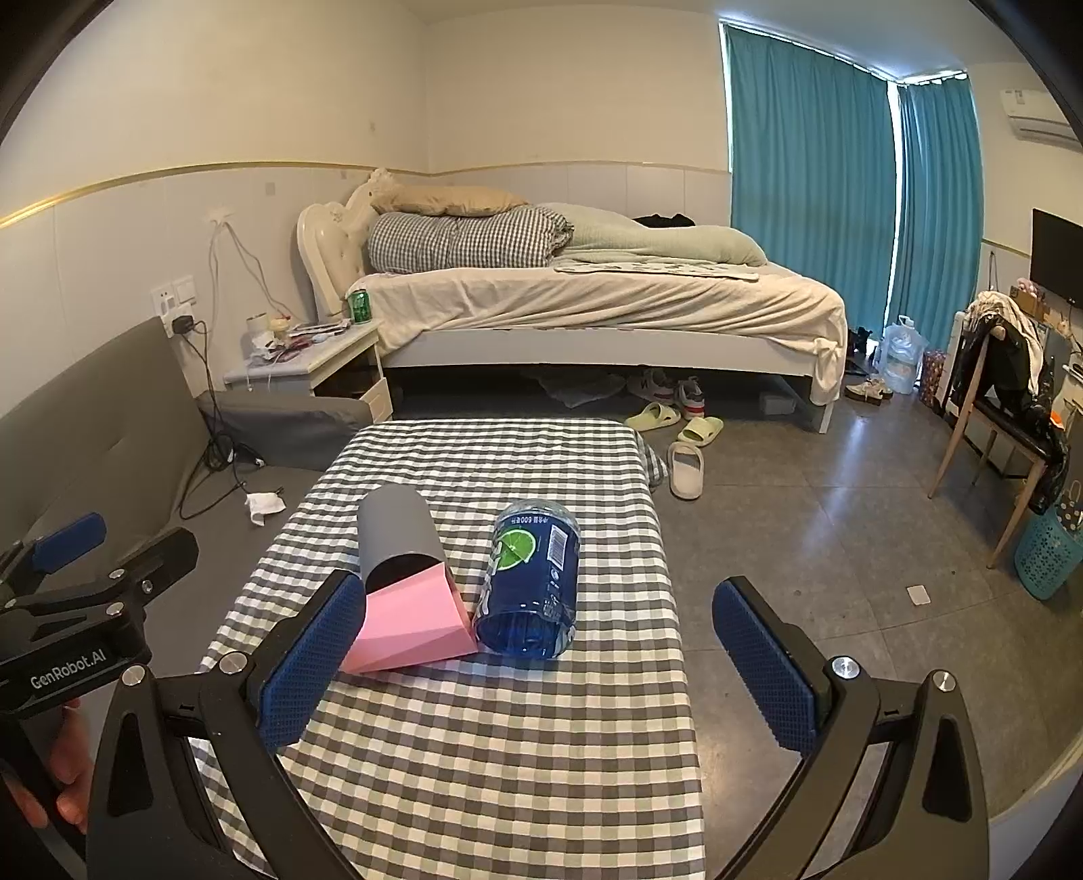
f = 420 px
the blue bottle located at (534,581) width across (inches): 2.4
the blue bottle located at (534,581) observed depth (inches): 10.4
